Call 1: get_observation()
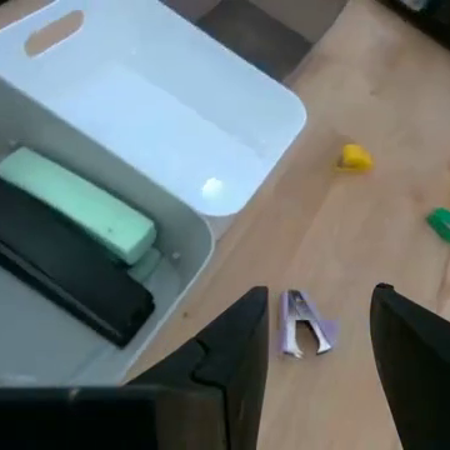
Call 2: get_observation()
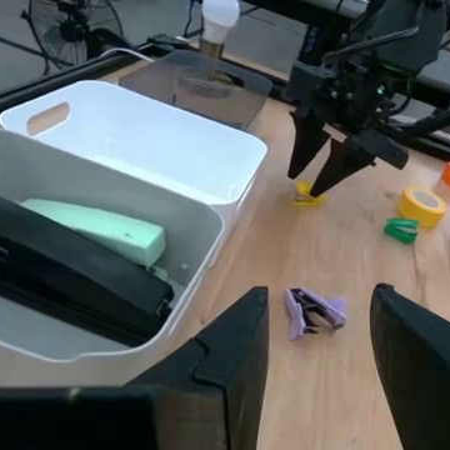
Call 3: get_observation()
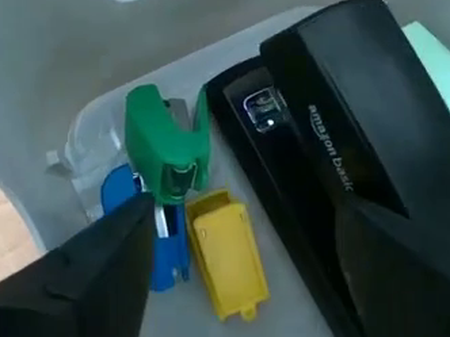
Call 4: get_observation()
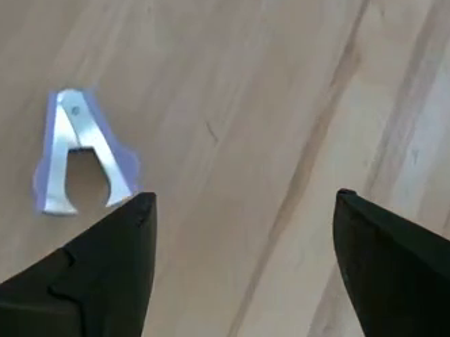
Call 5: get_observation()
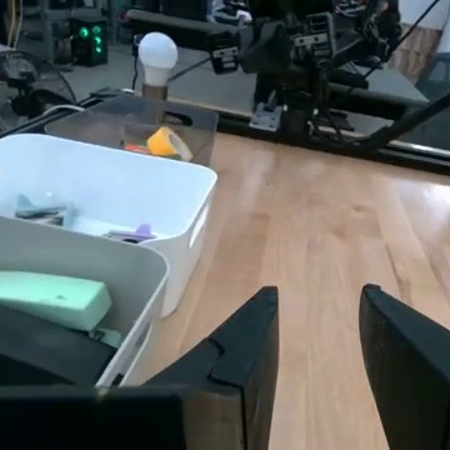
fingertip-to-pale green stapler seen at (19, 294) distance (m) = 0.209
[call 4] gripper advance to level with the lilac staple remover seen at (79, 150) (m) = 0.082
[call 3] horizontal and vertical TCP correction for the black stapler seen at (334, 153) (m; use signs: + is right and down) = [0.021, -0.014]
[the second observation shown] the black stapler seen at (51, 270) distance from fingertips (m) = 0.205
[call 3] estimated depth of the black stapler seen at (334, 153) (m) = 0.104
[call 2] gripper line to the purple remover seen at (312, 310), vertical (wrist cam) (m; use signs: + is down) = 0.122
